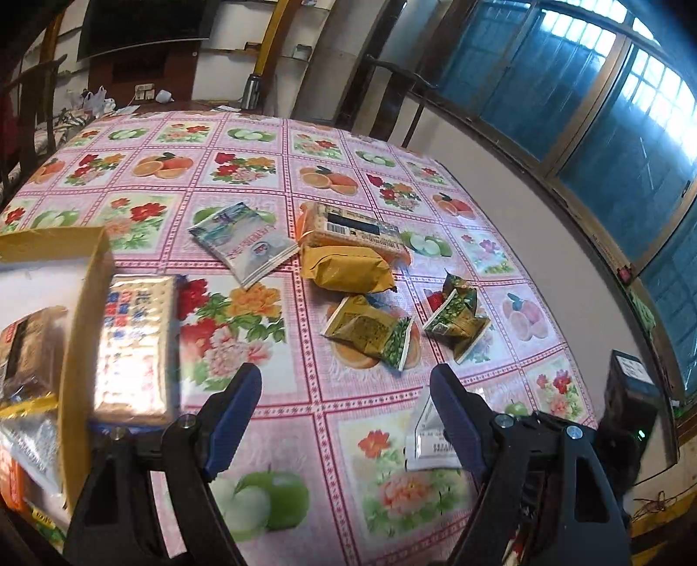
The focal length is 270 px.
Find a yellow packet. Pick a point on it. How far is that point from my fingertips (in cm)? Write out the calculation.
Where the fingertips would meet: at (344, 364), depth ≈ 13.1 cm
Yellow packet: at (337, 268), depth ≈ 20.6 cm
Ahead = object depth − fingertip depth = 20.6 − 13.1 = 7.5 cm
Right of the fingertips ≈ -0.6 cm
Down from the fingertips ≈ -5.5 cm
Total distance = √(ahead² + right² + down²) = √(7.5² + (-0.6)² + (-5.5)²) = 9.3 cm
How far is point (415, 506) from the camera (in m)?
0.140
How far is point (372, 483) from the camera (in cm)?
14.5
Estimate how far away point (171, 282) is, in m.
0.163
